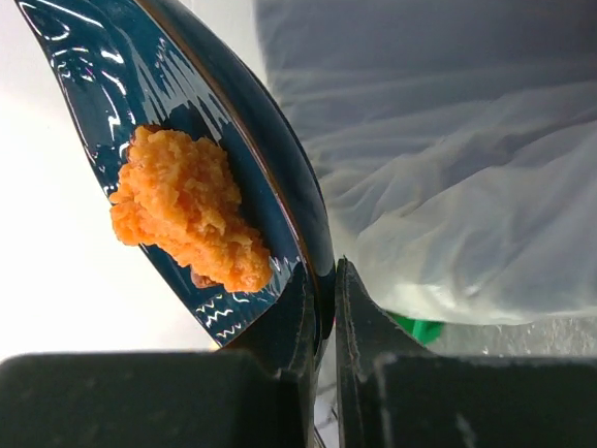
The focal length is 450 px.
Side to side, the width of the food @ (176, 201) is about 5.1 cm.
The camera is separated from the food @ (176, 201) by 14.4 cm.
